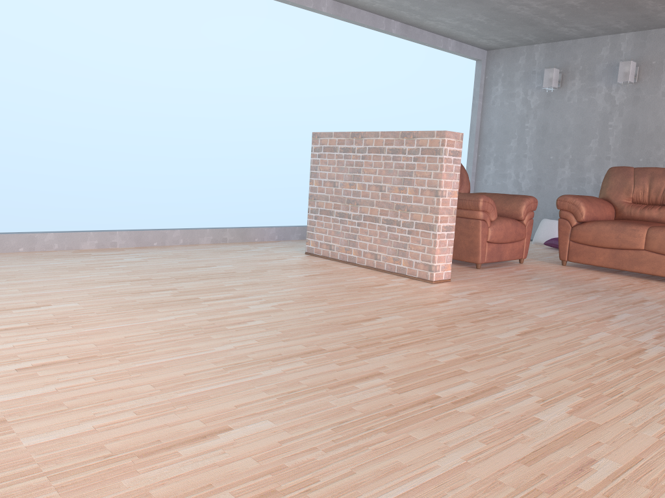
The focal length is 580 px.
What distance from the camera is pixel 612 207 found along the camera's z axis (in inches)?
219

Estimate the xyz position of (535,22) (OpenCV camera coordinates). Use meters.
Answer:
(2.20, -2.46, 6.25)

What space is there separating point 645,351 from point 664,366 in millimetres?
215

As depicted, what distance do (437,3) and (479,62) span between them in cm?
217

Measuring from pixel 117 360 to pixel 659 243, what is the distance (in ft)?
14.2

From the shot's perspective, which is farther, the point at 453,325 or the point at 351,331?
the point at 453,325

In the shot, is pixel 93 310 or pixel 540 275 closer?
pixel 93 310

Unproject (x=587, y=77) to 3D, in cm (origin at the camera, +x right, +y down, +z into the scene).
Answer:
(300, -202, 679)

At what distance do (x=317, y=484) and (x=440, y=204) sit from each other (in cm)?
284

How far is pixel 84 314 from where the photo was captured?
271cm

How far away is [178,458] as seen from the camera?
1.45 m

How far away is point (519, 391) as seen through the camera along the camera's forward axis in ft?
6.77

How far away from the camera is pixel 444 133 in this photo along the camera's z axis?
3.90 m

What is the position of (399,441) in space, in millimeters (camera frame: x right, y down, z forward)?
(187, 541, 1619)

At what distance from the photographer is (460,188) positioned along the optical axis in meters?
5.52

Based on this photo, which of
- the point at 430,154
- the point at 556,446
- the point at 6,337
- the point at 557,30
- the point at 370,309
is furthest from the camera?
the point at 557,30

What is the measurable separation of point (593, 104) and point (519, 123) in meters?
0.96

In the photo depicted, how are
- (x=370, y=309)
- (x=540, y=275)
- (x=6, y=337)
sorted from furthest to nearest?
(x=540, y=275) → (x=370, y=309) → (x=6, y=337)

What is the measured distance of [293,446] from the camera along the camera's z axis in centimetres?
155

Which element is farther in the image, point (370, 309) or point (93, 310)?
point (370, 309)

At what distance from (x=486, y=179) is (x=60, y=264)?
5697 mm

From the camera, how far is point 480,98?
7824 mm

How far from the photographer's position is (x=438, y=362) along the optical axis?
2.33 metres
